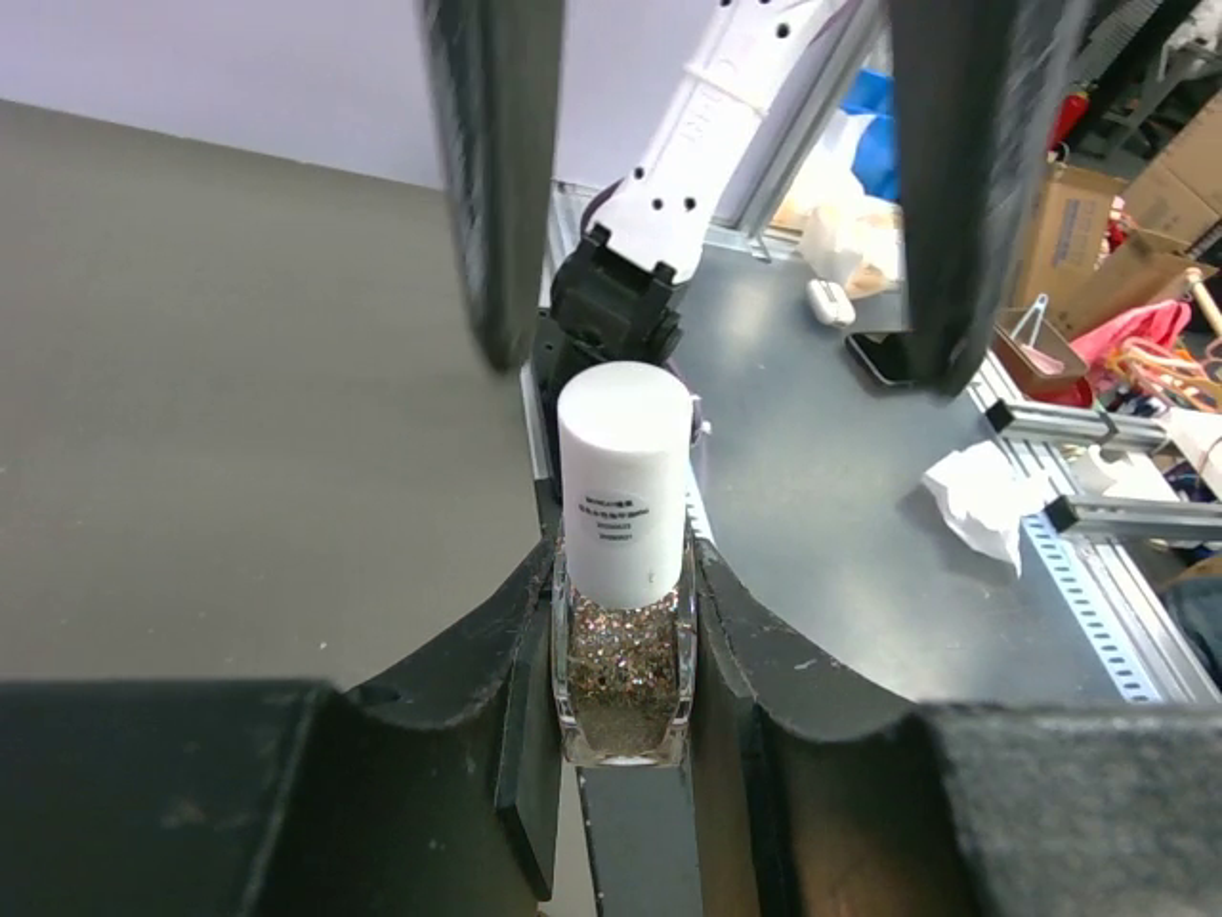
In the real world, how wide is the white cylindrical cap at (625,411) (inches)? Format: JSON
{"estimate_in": 0.5}

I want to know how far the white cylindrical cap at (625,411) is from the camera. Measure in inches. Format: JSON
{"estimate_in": 3.3}

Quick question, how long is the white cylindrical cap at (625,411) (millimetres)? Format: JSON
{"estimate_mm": 32}

